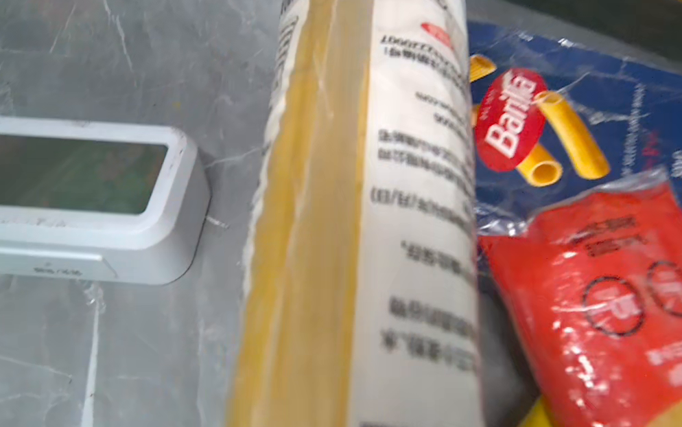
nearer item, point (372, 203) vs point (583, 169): point (372, 203)
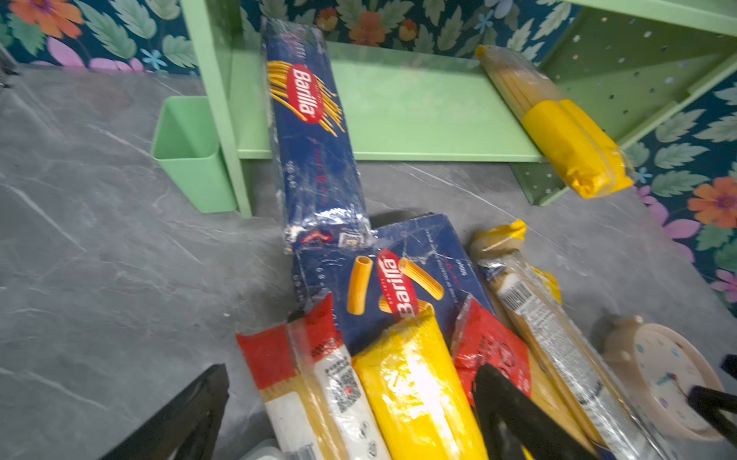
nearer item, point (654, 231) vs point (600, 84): point (600, 84)
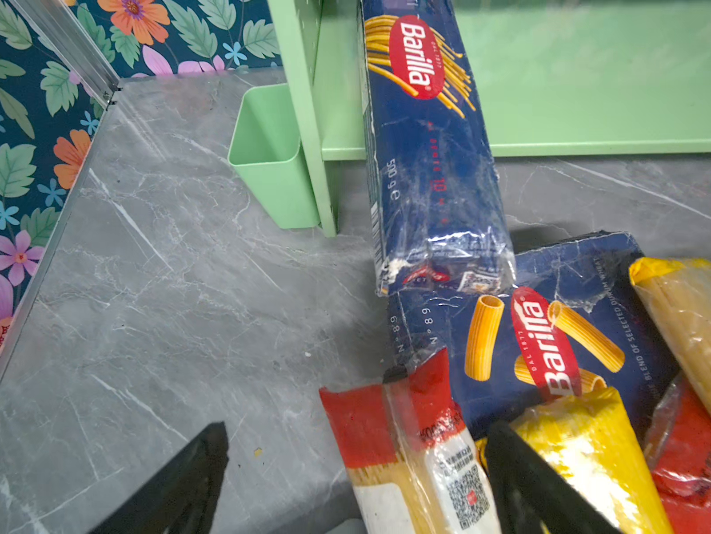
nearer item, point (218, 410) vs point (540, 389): point (540, 389)
